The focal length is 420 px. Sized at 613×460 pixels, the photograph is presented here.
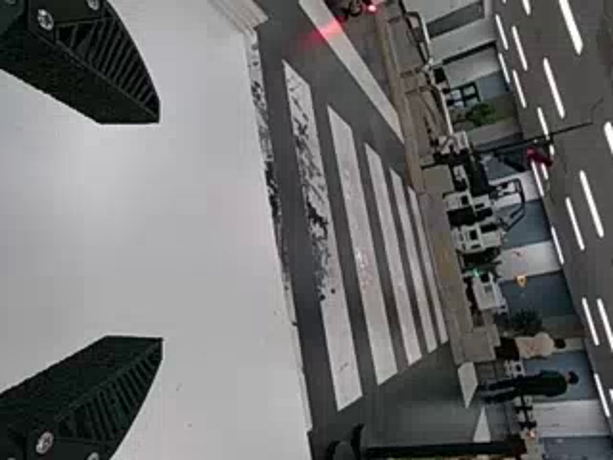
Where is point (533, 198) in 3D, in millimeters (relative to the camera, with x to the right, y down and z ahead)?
(7572, -1058, 13691)

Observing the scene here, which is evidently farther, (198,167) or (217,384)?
(198,167)

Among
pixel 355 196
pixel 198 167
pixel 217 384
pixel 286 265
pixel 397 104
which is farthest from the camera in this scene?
pixel 397 104

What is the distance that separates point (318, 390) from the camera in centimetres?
217.0

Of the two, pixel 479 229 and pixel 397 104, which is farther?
pixel 479 229

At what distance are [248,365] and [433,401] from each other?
4450 millimetres

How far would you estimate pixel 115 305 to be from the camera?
33.2 centimetres

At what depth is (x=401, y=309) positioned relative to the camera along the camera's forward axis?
13.129ft

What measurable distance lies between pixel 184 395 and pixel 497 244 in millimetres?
9910

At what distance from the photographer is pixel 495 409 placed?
8956mm

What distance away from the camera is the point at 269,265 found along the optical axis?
55.0cm

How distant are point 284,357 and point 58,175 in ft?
1.099

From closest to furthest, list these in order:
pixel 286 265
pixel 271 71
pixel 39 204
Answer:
1. pixel 39 204
2. pixel 286 265
3. pixel 271 71

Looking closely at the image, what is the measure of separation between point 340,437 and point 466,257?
810.1cm

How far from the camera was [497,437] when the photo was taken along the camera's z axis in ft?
27.096

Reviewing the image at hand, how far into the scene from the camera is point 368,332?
3.052m

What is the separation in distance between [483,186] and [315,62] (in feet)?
23.655

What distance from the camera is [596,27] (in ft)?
16.992

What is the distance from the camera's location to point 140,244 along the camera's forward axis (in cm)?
37.0

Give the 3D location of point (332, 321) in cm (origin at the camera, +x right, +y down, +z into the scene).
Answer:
(15.8, 55.6, 254.3)

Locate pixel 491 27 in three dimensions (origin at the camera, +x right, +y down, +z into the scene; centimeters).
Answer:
(585.2, -641.1, 1295.9)

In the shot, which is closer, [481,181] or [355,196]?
[355,196]

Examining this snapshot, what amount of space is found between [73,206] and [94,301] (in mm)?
75
